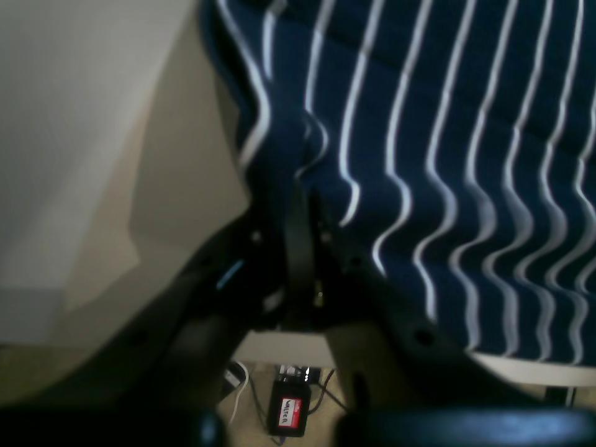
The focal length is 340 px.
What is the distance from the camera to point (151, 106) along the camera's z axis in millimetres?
144

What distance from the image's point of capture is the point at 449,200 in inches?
6.35

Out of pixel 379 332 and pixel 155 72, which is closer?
pixel 379 332

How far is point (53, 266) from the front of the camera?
0.453 ft

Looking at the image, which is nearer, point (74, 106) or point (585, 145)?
point (74, 106)

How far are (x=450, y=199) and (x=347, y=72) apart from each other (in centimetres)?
7.5

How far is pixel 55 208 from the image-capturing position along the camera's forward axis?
0.137 metres

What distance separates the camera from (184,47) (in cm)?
14.5

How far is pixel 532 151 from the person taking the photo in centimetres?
18.8

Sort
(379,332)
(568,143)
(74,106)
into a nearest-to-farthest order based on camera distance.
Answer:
1. (379,332)
2. (74,106)
3. (568,143)

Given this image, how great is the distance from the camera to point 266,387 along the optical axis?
902 mm

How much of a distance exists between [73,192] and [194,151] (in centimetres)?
5.3

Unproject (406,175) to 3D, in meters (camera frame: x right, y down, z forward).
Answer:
(0.049, -0.022, 0.157)

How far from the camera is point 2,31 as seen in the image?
130 millimetres

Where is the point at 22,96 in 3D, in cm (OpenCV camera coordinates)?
(-11.3, -5.2, 13.2)

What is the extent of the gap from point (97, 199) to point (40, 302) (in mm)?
50

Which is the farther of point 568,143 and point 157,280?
point 568,143

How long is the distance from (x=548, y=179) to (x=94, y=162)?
23.9 cm

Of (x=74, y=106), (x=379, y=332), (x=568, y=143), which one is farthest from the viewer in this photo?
(x=568, y=143)

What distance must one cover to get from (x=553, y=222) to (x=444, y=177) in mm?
77

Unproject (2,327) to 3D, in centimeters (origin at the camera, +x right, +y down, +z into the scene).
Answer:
(-12.4, 4.3, 13.4)

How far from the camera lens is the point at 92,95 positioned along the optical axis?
5.44 inches

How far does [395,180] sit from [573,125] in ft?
0.432
